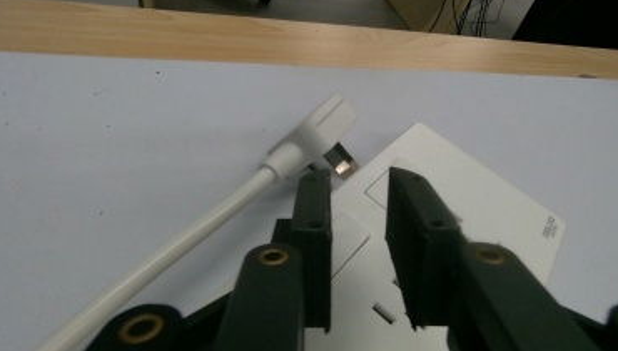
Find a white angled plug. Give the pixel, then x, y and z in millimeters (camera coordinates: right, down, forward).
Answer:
[319,129], at (5, -19, 150)

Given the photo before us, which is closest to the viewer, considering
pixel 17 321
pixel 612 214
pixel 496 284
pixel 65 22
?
pixel 496 284

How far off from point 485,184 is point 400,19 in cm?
185.8

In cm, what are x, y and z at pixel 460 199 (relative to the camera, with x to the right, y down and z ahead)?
(6.6, 1.1, 15.5)

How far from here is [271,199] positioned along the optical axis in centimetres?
16.7

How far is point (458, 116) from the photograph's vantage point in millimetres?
242

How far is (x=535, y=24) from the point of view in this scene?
1.266 metres

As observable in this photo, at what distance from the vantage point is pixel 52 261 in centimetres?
12.9

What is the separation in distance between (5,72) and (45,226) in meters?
0.095

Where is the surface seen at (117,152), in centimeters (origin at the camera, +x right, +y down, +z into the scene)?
(-8.5, -1.0, 16.4)

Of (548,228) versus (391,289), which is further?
(548,228)

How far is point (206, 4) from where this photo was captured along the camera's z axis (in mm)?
1491

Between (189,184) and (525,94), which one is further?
(525,94)

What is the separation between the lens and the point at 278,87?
0.219 metres

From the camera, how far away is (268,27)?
0.998 feet

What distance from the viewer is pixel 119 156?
0.164 meters

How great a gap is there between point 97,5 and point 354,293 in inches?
11.14

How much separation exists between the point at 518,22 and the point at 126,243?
6.590 feet
